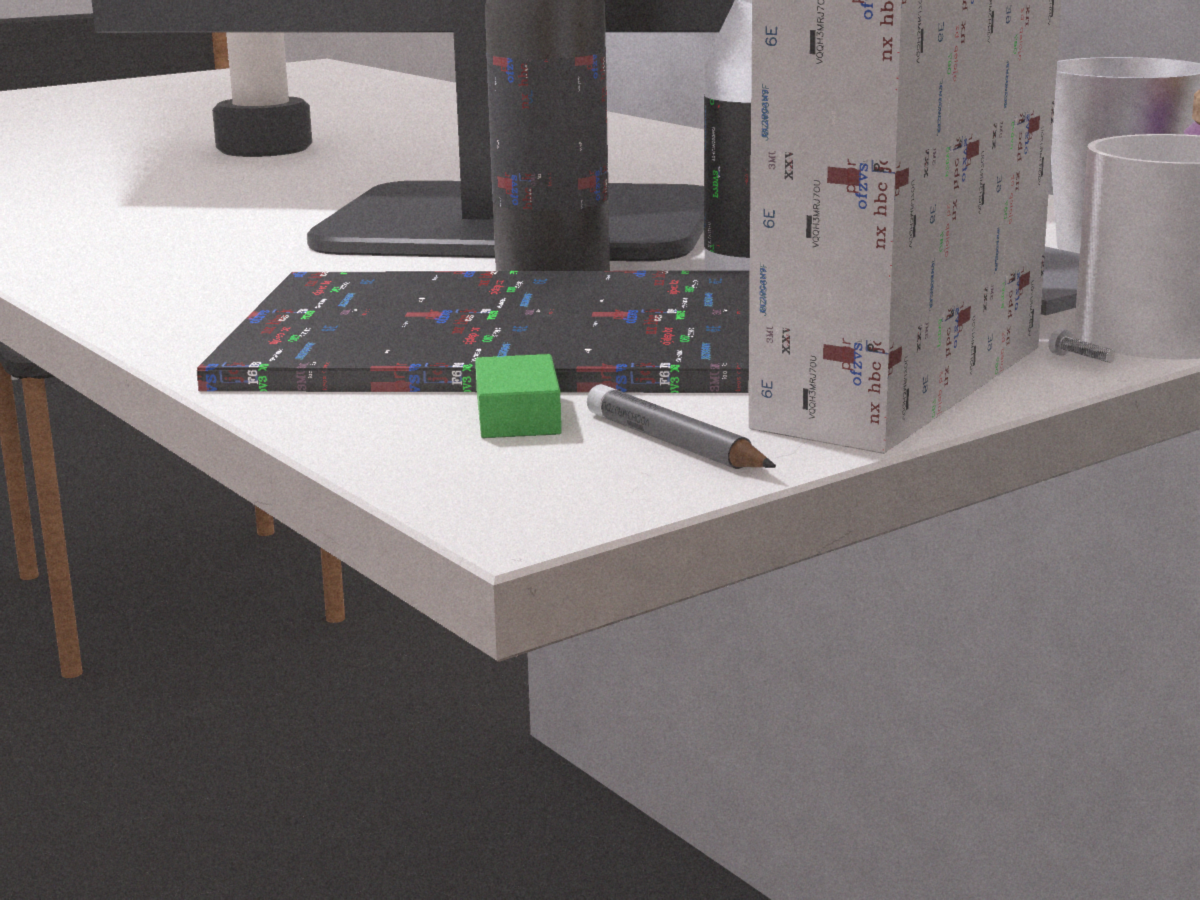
Relative to the camera, the point at (1049, 292) sits at a depth of 0.841 m.
Given the point at (273, 18) and the block at (518, 396), the farther one from the lens is the point at (273, 18).
Weighing the bolt at (1069, 344) against the marker at (676, 428) for camera distance, the nearer is the marker.
The distance separating the book at (490, 320) and the marker at (676, 428) is roughly 0.172 m.
Between the book at (490, 320) and the point at (803, 224), the more distant from the lens is the book at (490, 320).
Measured from the camera, the point at (538, 306) is 0.823 m away.
